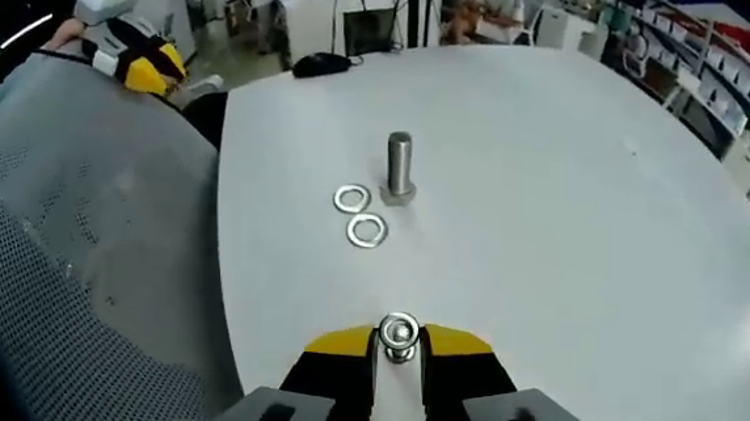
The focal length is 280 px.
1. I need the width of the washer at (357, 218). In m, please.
I'd put it at 0.035 m.
